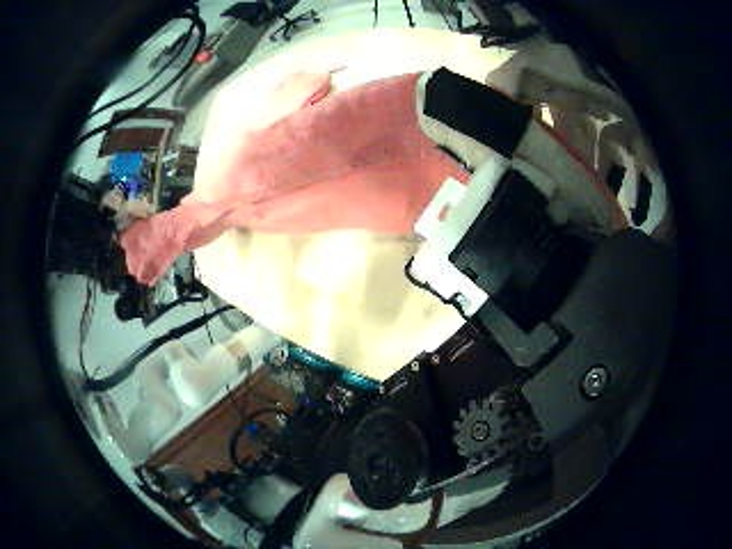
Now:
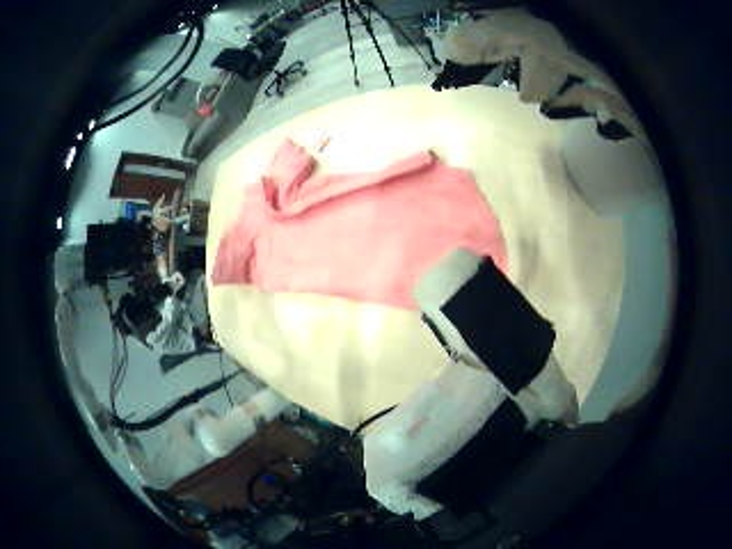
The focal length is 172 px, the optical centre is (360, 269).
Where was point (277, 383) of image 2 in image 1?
[266, 314]
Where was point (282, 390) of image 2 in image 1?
[271, 322]
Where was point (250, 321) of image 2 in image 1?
[239, 242]
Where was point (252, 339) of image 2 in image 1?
[240, 264]
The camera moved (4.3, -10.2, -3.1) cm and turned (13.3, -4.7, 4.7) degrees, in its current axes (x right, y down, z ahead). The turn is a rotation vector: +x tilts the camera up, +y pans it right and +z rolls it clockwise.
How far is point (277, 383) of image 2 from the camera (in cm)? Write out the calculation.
Match in image 1: (266, 314)
Lens distortion: too large to triangulate
Depth ≈ 41.0 cm
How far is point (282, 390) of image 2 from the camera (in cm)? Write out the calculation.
Match in image 1: (271, 322)
Lens distortion: too large to triangulate
Depth ≈ 40.6 cm
